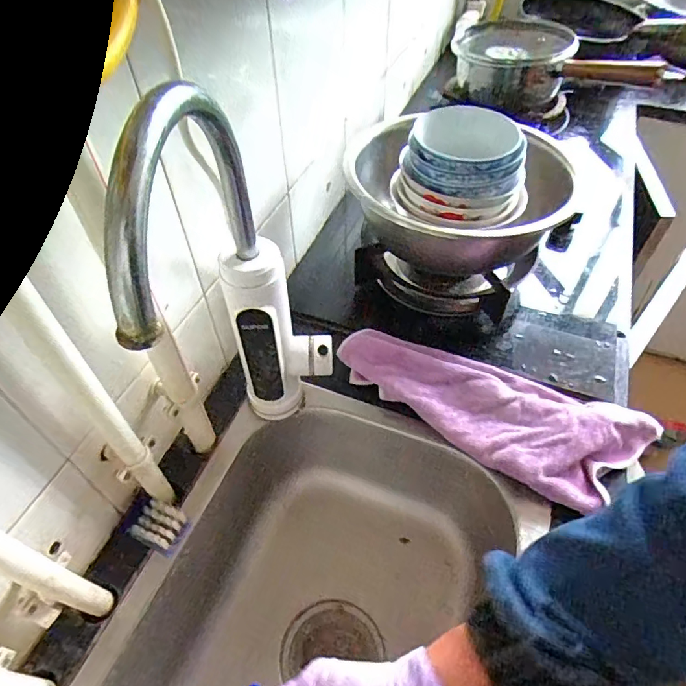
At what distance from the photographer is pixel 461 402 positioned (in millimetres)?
540

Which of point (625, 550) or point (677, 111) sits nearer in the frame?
point (625, 550)

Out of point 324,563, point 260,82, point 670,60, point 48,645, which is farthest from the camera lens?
point 670,60

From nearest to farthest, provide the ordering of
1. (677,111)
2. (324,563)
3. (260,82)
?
(260,82)
(324,563)
(677,111)

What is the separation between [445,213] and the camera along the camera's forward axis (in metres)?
0.543

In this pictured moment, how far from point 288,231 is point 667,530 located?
558 millimetres

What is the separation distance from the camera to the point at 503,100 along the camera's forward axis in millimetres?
874

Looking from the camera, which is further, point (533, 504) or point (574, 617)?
point (533, 504)

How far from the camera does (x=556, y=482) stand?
0.473 meters

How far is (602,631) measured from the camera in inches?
10.36

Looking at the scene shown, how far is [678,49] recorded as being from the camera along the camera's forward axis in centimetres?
94.4

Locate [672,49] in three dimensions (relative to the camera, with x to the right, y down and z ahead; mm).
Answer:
(645, -575, 945)

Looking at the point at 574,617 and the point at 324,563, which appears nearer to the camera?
the point at 574,617

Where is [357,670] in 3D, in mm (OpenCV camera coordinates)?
(10, 226, 332)

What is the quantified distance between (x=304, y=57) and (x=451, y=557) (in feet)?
2.781

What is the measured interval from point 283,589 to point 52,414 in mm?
383

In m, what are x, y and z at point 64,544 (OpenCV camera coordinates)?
(-0.238, 0.172, 0.411)

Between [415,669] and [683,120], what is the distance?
129.2 centimetres

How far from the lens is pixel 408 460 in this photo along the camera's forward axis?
564 mm

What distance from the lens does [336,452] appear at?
0.596 meters

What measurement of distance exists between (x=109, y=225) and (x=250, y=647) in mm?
547

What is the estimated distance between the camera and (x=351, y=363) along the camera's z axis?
575 millimetres

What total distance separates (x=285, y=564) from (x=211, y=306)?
34.1 centimetres
